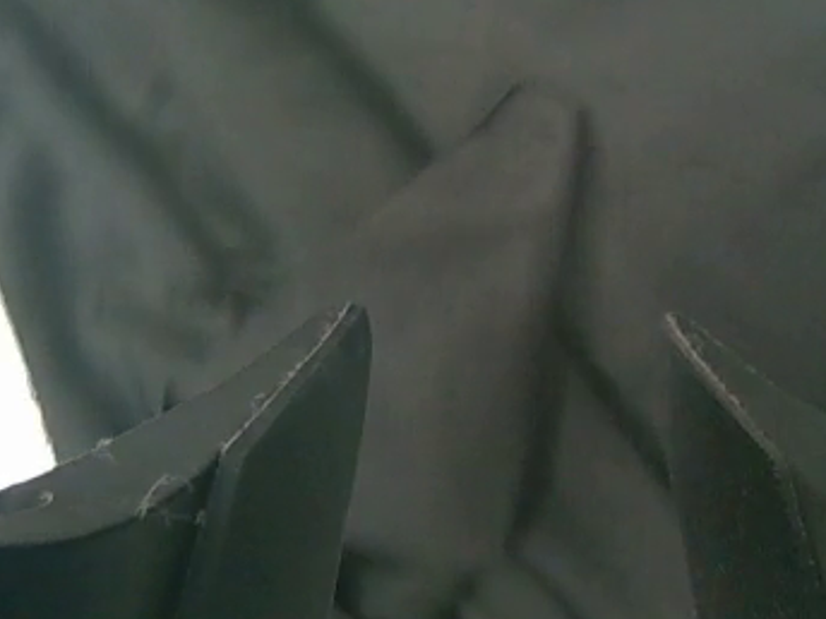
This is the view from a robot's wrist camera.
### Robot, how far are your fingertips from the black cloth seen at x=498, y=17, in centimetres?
approx 10.7 centimetres

